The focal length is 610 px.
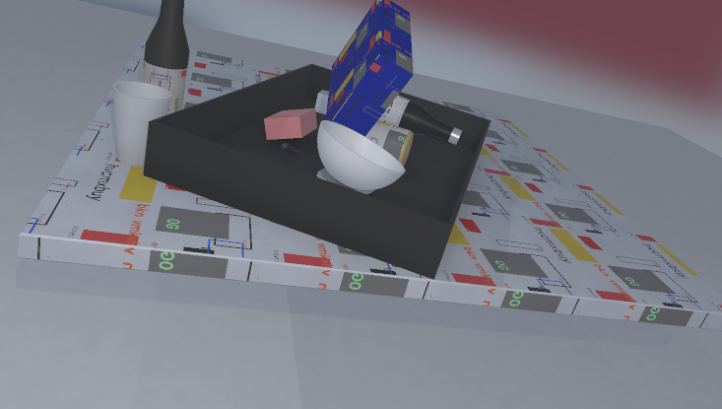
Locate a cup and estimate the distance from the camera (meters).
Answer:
[136, 117], 0.790 meters

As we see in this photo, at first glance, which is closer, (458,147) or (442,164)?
(442,164)

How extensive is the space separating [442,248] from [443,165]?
0.444 m

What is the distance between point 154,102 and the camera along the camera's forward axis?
0.788 metres

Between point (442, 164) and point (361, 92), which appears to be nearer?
point (361, 92)

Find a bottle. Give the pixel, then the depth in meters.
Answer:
[168, 45], 0.852 meters

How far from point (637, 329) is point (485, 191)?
4.687 feet

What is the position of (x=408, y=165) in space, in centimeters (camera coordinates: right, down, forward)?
(8.5, -7.1, 109.5)

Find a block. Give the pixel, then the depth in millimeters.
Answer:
(291, 123), 991 millimeters

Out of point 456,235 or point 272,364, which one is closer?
point 456,235

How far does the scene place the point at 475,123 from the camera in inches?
49.55

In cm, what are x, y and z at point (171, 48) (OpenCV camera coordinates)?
(-26.2, -21.6, 85.4)

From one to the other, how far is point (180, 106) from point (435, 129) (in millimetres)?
488

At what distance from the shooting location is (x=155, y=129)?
2.544 feet

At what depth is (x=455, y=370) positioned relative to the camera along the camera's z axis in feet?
5.583

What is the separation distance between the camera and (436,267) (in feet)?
2.406

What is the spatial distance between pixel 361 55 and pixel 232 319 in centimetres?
97.1

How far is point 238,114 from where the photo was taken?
1.020 meters

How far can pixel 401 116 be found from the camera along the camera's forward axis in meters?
1.167

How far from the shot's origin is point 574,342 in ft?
6.533

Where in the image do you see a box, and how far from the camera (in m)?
[371, 67], 0.873 m
